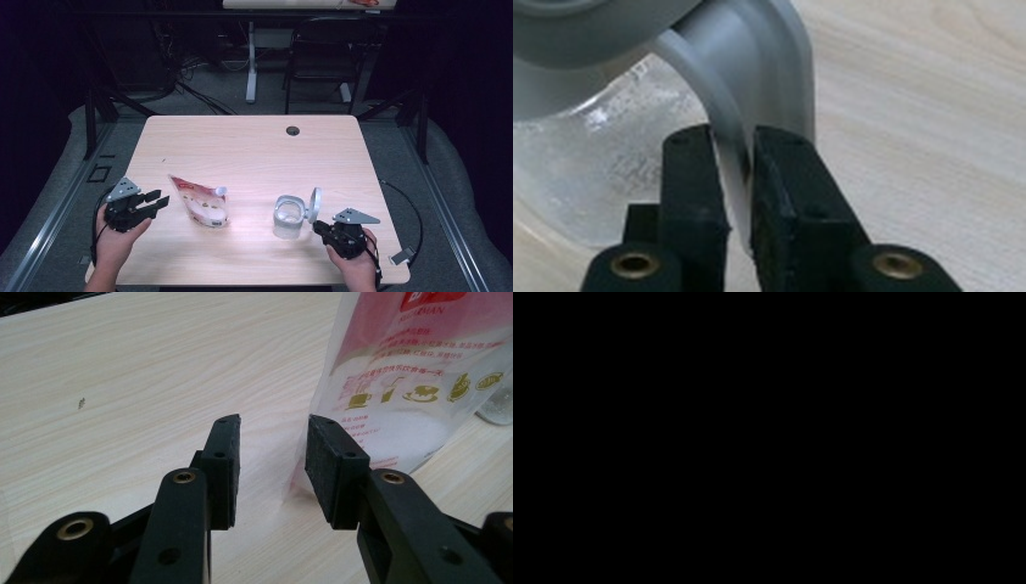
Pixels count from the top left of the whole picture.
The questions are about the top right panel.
Input: Calculate the distance from pixel column 541, row 253 to pixel column 538, row 285. Use centimeters. No need to be exact. Answer in JSON.
Output: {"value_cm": 1}
Input: checking depth order, pixel column 688, row 199 or pixel column 541, row 253 nearer the camera? Answer in JSON.
Output: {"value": "pixel column 688, row 199"}
Input: More than 45 centimetres between the camera and pixel column 888, row 186? Answer in JSON.
Output: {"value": false}
Input: Which of these two is further from the camera: pixel column 680, row 218, pixel column 594, row 242? Answer in JSON.
Output: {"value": "pixel column 594, row 242"}
Input: camera to pixel column 794, row 269 distance pls
Use centimeters. No need to be exact. Answer in JSON.
Output: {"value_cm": 8}
